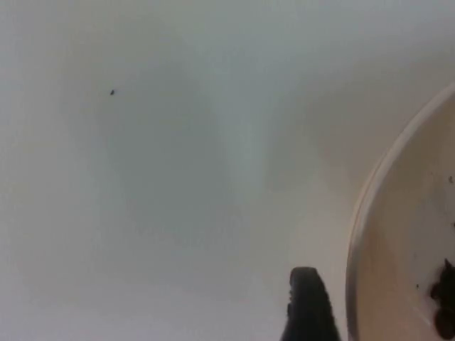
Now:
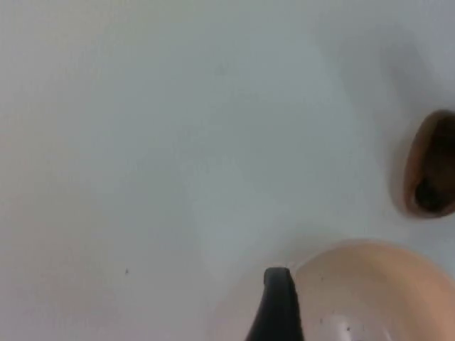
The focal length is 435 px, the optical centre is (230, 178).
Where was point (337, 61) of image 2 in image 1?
out of view
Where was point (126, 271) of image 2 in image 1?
[112, 94]
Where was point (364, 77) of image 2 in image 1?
out of view
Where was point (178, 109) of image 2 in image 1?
out of view
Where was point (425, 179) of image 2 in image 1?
out of view
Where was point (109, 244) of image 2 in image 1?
[78, 46]
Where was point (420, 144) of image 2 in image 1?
out of view
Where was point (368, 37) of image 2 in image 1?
out of view
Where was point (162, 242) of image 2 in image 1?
[169, 43]
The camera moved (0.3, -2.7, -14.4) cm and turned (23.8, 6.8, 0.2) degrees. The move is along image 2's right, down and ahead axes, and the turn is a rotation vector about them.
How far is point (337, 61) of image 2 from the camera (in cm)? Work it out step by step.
In image 1: out of view, so can't triangulate
Estimated depth ≈ 41.5 cm
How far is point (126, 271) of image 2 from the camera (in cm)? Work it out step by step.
In image 1: (112, 94)
Lens distortion: small
With the camera's turn undone = (112, 94) rotated by (-23.8, -6.8, -0.2) degrees = (53, 278)
Disparity in x = 53 - 126 = -73 px
Pixels from centre = 53 - 230 = -177 px
Depth = (focal length × move right - pixels from centre × move ahead) / disparity = (435 × 0.3 - (-177) × (-14.4)) / (-73) = (130.5 - 2548.8) / (-73) = -2418.3 / (-73) = 33.1 cm
